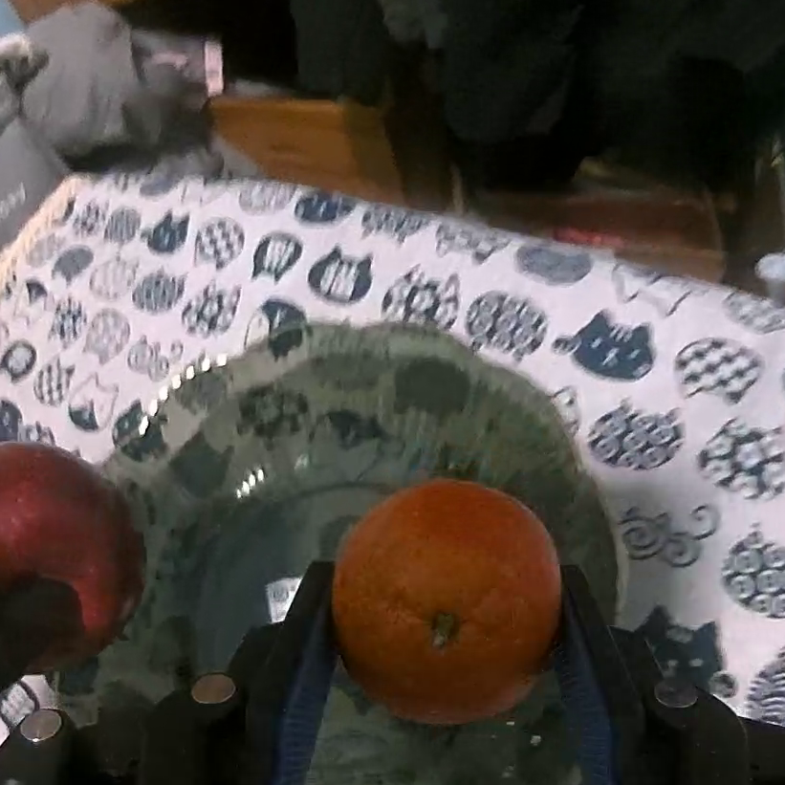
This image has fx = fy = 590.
How far back from the lens is the orange at (445, 593)? (in centimetres) Roughly is fine. Tell me briefly.
=> The depth of the orange at (445, 593) is 9cm.
How far back from the lens is the apple at (14, 515)? (in centimetres) Roughly is fine. Tell me briefly.
=> The depth of the apple at (14, 515) is 12cm.
Please determine how far apart the apple at (14, 515) and the orange at (445, 593) are. (in centimetres) Roughly is fine. Tell me briefly.
=> The direct distance between the apple at (14, 515) and the orange at (445, 593) works out to 11cm.
Compared to 2cm, is the orange at (445, 593) wider?
=> Yes.
